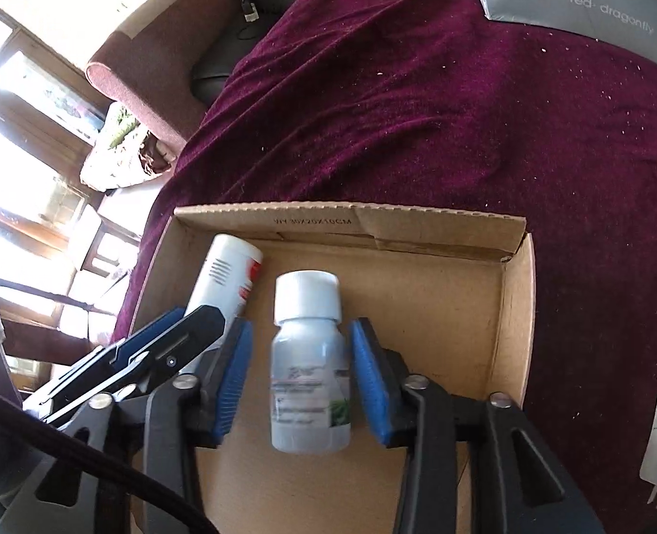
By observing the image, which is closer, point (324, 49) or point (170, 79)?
point (324, 49)

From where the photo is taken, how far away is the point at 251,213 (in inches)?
5.71

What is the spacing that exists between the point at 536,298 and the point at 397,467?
100mm

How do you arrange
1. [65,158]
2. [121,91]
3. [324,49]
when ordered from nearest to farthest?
[324,49] → [121,91] → [65,158]

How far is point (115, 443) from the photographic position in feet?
0.164

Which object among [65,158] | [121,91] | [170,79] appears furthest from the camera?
[65,158]

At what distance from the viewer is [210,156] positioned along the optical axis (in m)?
0.213

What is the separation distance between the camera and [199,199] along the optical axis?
0.215 meters

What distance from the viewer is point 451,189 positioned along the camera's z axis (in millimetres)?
145

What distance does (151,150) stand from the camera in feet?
3.622

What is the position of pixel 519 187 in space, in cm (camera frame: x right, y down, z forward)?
(10.3, -4.0, 13.0)

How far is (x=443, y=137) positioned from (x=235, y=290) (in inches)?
5.87

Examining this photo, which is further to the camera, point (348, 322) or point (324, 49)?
point (324, 49)

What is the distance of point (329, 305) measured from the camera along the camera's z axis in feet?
0.362

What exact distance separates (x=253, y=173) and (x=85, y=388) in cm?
18.3

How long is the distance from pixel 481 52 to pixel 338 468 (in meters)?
0.284

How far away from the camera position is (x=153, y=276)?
0.166 meters

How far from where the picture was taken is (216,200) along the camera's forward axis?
0.210m

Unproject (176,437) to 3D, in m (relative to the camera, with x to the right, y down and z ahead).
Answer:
(-0.033, 0.039, 0.052)

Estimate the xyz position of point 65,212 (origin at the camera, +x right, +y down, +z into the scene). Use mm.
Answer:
(-2429, -486, 1891)

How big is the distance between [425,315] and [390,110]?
0.136m

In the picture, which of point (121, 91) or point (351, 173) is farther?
point (121, 91)

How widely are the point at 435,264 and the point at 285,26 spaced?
13.58 inches
